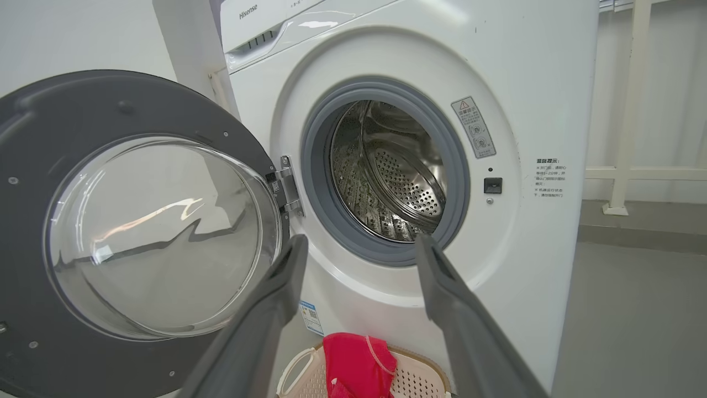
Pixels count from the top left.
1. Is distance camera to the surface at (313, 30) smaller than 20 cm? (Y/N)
N
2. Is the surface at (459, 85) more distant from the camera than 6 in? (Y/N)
Y
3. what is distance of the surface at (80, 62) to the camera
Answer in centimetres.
124.7 cm
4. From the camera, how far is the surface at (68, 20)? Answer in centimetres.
118.2 cm
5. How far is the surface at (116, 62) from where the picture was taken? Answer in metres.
1.307 m
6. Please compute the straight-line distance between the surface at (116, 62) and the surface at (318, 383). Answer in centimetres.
174.4 cm
